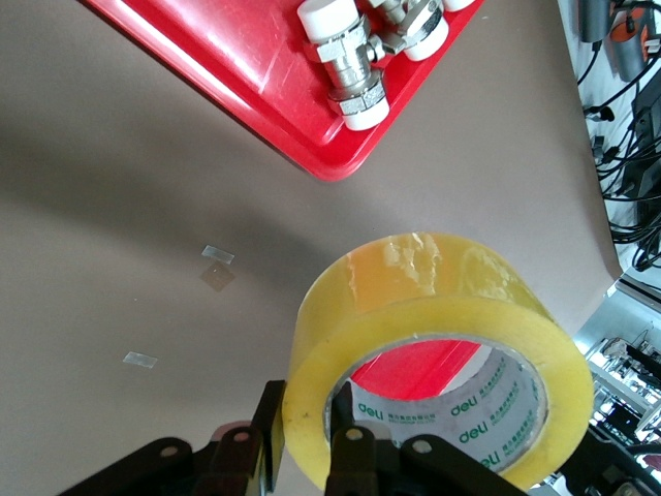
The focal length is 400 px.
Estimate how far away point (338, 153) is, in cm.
37.9
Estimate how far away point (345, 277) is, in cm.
14.5
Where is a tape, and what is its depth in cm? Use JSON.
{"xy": [514, 403], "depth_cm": 15.8}
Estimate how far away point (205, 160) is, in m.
0.329
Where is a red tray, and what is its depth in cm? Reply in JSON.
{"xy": [234, 49], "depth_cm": 29.7}
